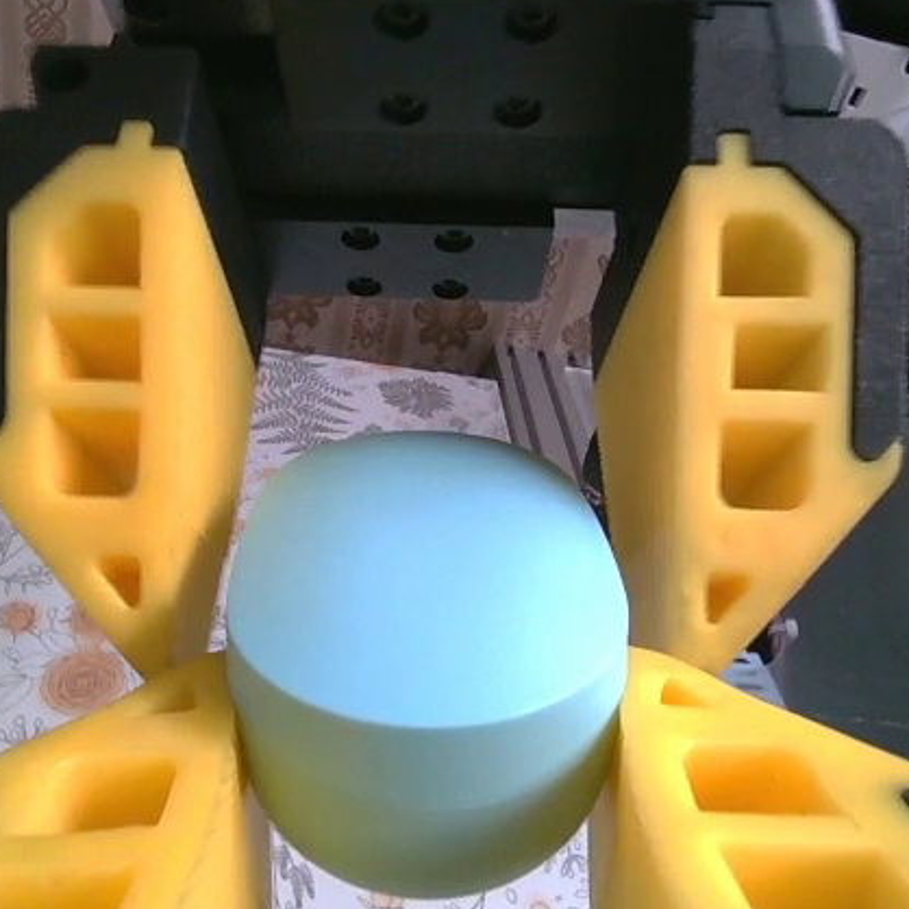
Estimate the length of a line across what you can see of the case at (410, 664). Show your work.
True span ≈ 3.5 cm
Edges: (229, 664), (627, 664)
Apparent span = 627 − 229 = 398 px
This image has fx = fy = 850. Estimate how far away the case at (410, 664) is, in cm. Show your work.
Distance from the camera = focal length × true span ÷ apparent span = 850 × 3.5 ÷ 398 = 7.5 cm
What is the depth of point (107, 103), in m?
0.102
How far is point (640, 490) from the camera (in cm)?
11.1
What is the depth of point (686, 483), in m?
0.095
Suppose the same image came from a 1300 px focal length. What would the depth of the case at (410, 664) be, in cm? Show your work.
Distance from the camera = focal length × true span ÷ apparent span = 1300 × 3.5 ÷ 398 = 11.4 cm
